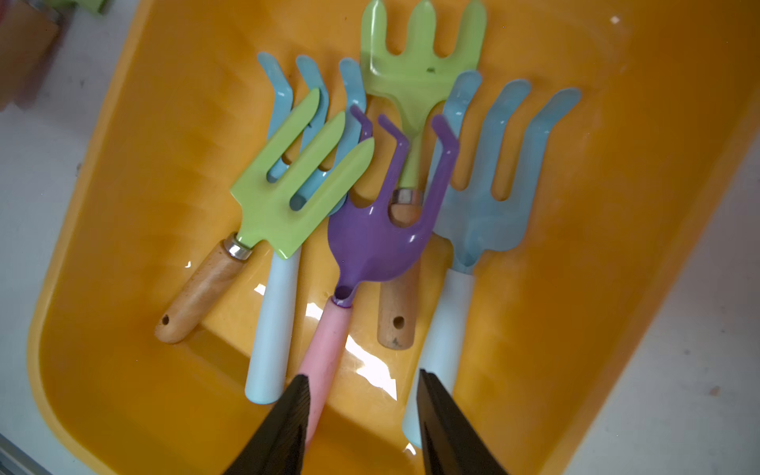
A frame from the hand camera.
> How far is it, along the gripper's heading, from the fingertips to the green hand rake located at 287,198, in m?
0.099
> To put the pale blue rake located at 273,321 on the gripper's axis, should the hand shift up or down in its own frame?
down
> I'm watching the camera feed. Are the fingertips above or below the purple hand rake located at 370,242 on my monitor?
Below.
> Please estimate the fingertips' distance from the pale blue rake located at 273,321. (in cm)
10.1
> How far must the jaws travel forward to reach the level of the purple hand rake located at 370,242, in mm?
78
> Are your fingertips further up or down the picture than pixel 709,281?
Down.
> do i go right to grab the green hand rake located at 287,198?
No.
